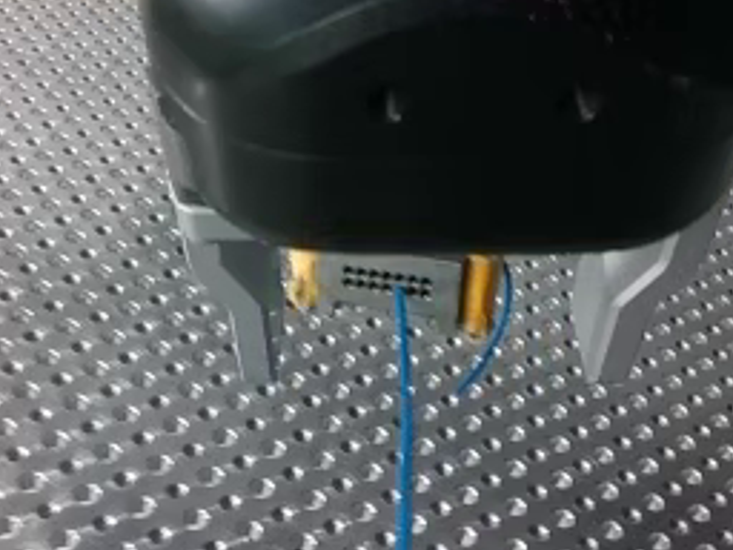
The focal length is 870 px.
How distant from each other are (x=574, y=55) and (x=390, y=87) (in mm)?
16

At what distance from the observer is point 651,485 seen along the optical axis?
1.230 ft

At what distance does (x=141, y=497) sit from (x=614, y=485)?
19.6 cm

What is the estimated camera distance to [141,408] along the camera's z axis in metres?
0.350

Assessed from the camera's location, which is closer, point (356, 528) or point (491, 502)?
point (356, 528)

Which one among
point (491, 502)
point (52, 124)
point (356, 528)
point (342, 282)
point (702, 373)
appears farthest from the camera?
point (52, 124)

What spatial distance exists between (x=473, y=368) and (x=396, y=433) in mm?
62

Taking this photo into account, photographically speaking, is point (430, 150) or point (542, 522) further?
point (542, 522)

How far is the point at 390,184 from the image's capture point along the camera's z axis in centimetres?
8.8

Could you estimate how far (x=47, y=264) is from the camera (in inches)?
15.88

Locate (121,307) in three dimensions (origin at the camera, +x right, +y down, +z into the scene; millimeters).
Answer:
(-111, 15, 393)

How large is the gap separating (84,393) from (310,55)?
300 millimetres

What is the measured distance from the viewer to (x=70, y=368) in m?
0.358

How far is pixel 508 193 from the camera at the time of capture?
8.9cm

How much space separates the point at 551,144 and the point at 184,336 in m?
0.322

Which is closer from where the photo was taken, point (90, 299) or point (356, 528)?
point (356, 528)

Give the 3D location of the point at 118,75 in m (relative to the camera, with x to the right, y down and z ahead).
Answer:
(-0.155, -0.125, 0.551)

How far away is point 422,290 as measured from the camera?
259 mm

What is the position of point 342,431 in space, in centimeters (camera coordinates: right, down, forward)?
(-1.0, 6.5, 36.2)

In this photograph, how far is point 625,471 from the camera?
14.94 inches

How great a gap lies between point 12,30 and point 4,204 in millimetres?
190

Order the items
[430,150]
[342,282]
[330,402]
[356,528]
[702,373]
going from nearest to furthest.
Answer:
1. [430,150]
2. [342,282]
3. [356,528]
4. [330,402]
5. [702,373]

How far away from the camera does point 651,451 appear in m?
0.392
